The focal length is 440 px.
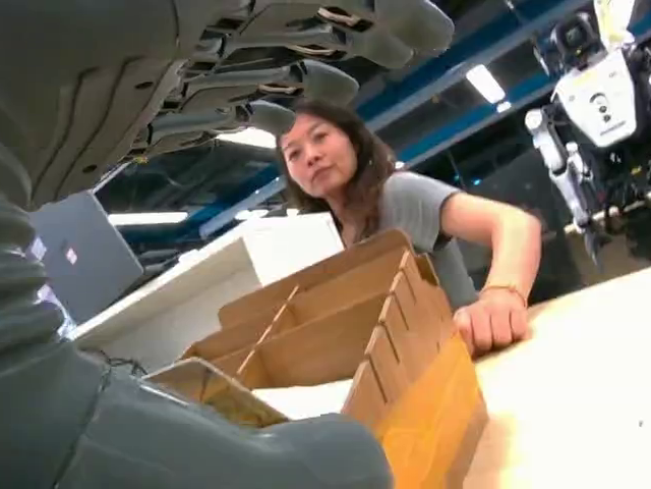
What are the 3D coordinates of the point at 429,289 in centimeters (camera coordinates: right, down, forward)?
(6.2, 2.7, 26.1)

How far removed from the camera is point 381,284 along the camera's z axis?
275 millimetres

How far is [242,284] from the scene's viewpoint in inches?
20.73

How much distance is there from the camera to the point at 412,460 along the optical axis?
182 millimetres

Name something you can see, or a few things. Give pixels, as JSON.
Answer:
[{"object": "box", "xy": [362, 336]}]

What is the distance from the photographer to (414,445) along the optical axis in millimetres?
187

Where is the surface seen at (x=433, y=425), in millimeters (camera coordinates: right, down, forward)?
(52, 87, 209)

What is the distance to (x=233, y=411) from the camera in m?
0.17

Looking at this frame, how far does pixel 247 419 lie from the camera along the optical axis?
6.86 inches

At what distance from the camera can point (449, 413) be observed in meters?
0.23

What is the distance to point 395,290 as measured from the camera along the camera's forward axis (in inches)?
8.72
